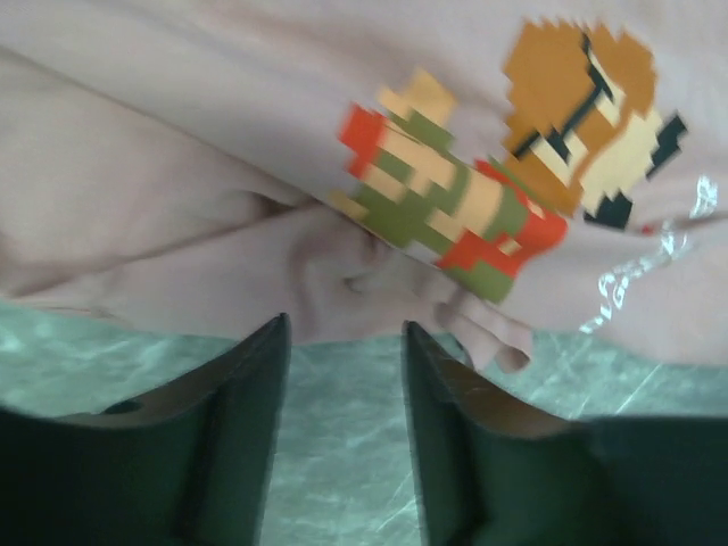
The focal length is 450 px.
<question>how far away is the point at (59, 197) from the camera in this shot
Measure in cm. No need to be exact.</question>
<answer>About 15 centimetres</answer>
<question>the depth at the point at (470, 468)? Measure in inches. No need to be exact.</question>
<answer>About 3 inches</answer>
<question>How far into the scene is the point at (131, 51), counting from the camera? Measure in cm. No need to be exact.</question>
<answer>About 15 centimetres</answer>
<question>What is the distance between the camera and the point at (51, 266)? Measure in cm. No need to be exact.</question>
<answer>About 16 centimetres</answer>
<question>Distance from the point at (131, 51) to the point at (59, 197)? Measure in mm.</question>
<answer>About 56 millimetres</answer>
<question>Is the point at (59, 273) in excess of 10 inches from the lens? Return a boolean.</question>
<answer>False</answer>
